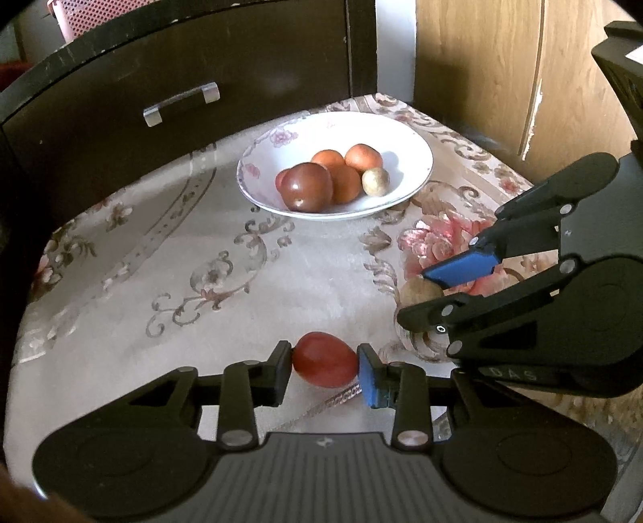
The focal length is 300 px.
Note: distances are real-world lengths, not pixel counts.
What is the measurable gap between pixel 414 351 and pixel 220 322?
5.33 inches

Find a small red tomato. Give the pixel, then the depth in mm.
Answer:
(324, 359), 139 mm

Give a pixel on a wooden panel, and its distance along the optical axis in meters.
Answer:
(502,72), 0.513 meters

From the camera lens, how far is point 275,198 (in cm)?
25.9

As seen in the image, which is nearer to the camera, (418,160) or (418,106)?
(418,160)

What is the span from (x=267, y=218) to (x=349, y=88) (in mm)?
254

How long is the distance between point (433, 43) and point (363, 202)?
0.803 meters

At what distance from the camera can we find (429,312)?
0.509 feet

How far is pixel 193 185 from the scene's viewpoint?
0.307 metres

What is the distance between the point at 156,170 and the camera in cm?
31.7

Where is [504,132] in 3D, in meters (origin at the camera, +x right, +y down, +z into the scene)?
(0.477, -0.386, 0.616)

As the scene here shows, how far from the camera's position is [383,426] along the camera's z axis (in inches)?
6.13

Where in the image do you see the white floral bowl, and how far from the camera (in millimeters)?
(406, 145), 277 millimeters

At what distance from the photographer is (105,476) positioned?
0.038 metres

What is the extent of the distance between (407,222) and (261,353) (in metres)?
0.158

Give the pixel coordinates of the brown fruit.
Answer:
(418,293)

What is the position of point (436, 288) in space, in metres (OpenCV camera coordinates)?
(0.072, 0.006, 0.180)

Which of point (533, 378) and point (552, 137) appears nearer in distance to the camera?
point (533, 378)

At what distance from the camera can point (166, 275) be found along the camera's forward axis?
0.771 ft

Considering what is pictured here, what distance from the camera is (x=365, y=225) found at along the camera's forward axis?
0.249 meters

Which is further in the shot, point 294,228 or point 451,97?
point 451,97
